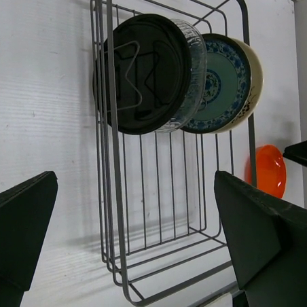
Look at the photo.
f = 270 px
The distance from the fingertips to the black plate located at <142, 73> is 211mm.
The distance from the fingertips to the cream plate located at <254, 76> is 300mm.
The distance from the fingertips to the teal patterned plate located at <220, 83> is 300mm.
